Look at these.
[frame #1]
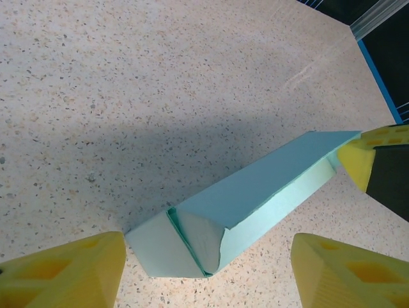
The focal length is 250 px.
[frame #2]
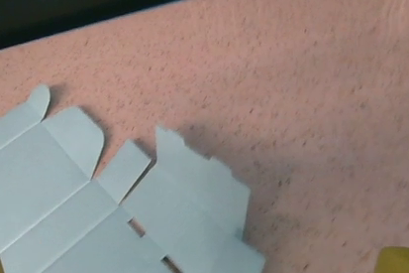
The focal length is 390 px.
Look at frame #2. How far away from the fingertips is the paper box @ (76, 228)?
9.3 inches
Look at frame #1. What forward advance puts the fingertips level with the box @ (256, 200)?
1.2 inches
